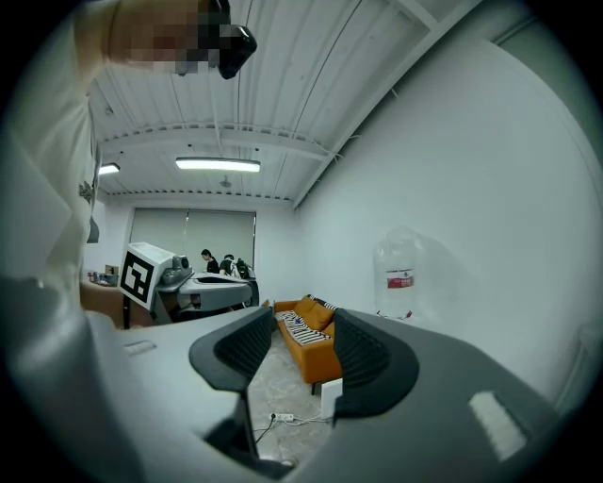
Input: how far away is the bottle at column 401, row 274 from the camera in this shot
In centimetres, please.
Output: 68.7
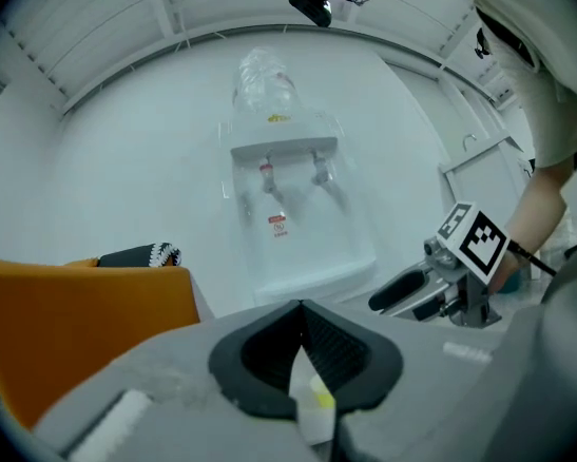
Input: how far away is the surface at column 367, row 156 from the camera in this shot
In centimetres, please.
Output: 72.7
